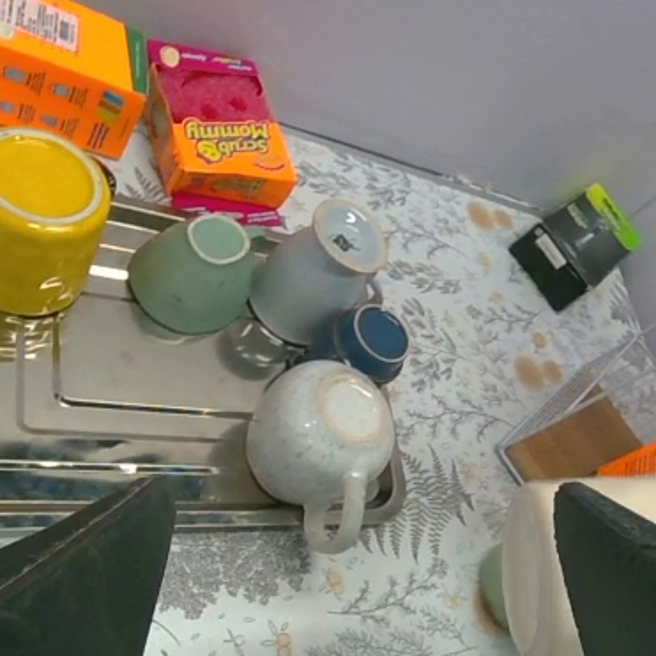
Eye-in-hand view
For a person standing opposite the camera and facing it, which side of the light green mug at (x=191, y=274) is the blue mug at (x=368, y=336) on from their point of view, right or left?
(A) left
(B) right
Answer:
A
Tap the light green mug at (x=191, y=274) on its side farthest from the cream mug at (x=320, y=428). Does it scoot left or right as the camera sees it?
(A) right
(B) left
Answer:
A
